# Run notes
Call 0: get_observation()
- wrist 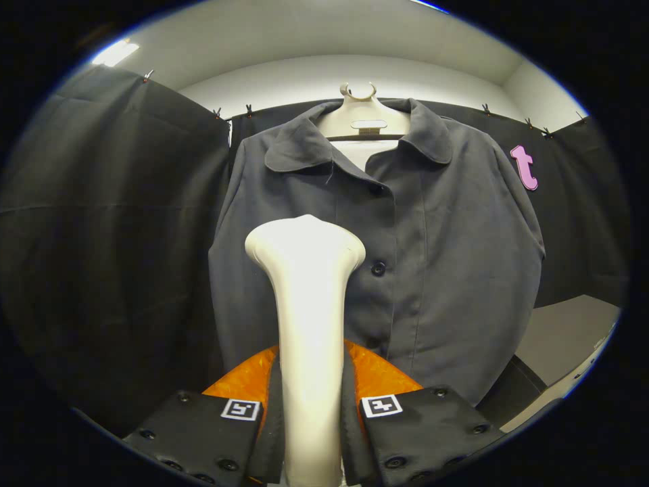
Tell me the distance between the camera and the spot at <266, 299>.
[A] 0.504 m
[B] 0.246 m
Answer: B
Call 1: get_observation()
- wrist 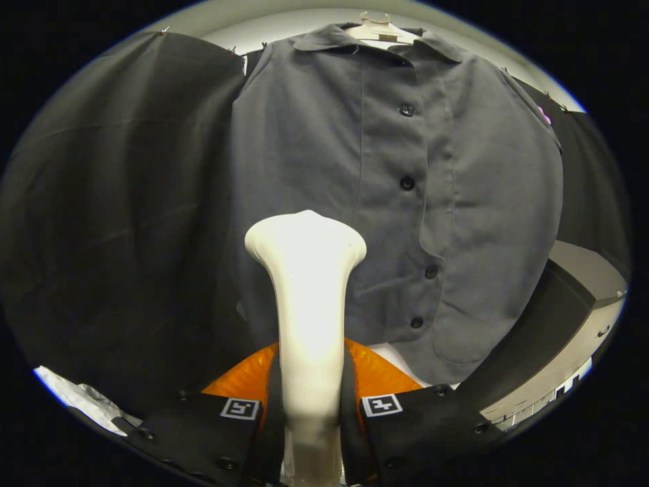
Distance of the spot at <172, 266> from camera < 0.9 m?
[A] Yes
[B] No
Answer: A
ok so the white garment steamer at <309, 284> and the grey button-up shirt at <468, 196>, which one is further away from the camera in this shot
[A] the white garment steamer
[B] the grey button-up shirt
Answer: B
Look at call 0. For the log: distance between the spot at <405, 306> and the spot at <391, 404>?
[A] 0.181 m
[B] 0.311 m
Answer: A
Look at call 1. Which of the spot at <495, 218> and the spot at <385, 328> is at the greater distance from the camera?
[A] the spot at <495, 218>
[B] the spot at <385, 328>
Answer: B
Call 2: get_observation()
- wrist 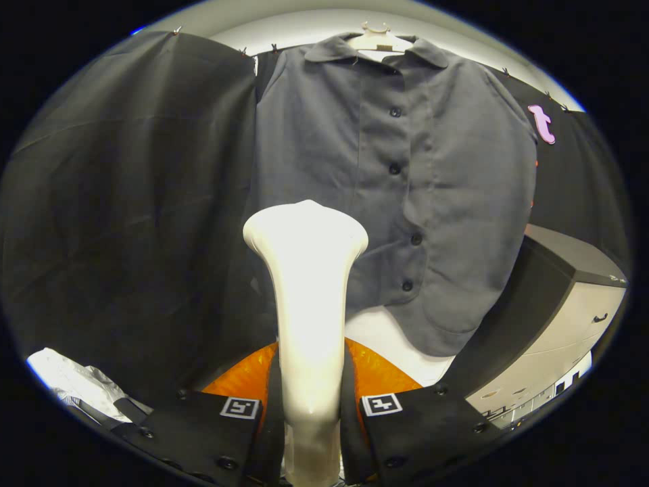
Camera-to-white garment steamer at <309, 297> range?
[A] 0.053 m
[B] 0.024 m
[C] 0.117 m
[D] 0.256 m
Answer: C
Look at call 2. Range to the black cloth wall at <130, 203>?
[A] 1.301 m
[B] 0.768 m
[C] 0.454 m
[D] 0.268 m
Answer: C
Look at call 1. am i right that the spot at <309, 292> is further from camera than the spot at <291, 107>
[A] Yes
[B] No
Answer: B
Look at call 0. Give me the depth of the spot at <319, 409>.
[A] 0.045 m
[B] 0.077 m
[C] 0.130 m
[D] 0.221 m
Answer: B
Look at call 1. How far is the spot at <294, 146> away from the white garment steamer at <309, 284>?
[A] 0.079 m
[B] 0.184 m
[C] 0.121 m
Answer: B
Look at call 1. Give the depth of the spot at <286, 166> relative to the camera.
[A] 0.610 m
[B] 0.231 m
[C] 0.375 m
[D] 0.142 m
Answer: B
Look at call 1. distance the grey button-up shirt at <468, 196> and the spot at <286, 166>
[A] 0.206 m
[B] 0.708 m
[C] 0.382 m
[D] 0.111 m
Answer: A
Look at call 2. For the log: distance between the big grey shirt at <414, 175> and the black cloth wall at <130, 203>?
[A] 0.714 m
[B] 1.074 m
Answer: A
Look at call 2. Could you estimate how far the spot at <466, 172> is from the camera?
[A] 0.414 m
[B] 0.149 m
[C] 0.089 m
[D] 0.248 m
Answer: D
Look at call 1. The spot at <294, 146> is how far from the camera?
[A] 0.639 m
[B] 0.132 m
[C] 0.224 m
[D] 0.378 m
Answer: C
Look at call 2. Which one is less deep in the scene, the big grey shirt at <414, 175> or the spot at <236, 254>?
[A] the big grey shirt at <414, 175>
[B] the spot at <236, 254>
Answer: A
